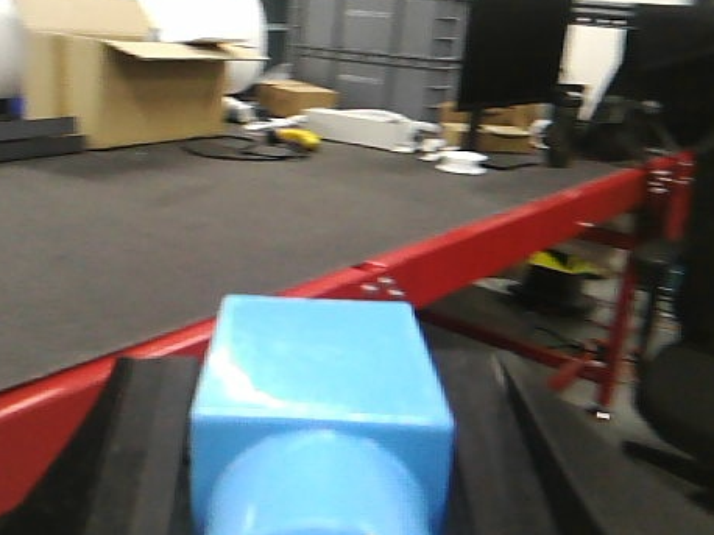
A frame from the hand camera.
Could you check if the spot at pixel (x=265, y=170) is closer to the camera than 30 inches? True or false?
False
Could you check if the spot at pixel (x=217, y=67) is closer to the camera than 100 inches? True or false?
True
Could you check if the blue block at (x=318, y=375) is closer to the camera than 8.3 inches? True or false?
True
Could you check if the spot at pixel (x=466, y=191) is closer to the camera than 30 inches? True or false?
False
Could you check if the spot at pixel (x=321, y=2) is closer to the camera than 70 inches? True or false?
False
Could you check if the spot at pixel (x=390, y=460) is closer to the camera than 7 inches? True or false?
True
